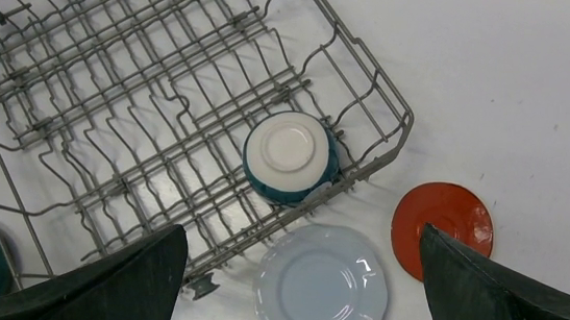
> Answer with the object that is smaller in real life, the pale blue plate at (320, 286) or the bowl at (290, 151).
The bowl.
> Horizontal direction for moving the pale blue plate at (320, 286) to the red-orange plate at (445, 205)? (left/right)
Right.
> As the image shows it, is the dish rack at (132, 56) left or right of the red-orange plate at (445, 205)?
Left.
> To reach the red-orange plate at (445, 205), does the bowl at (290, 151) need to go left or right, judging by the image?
Right.
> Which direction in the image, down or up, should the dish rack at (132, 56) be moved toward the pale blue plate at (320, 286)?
Down.
